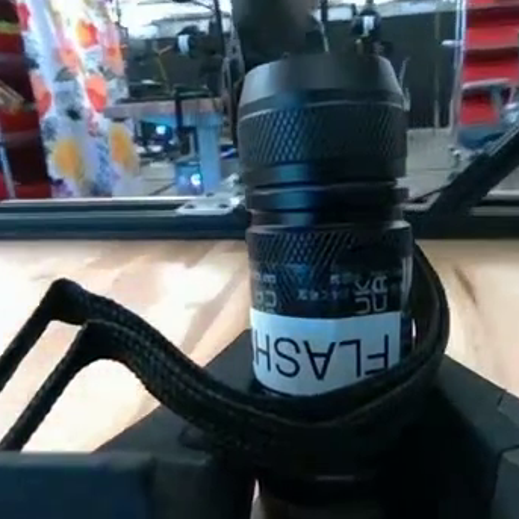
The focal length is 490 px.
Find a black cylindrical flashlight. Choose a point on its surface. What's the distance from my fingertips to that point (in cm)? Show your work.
Where the fingertips would meet: at (330, 352), depth ≈ 11.0 cm
Black cylindrical flashlight: at (320, 106), depth ≈ 6.9 cm
Forward = object depth - fingertip depth = 6.9 - 11.0 = -4.1 cm
Right of the fingertips ≈ -0.5 cm
Down from the fingertips ≈ -4.2 cm
Distance = √(forward² + right² + down²) = √((-4.1)² + (-0.5)² + (-4.2)²) = 5.9 cm
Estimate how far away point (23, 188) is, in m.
2.371
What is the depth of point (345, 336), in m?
0.072
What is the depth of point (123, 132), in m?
2.829
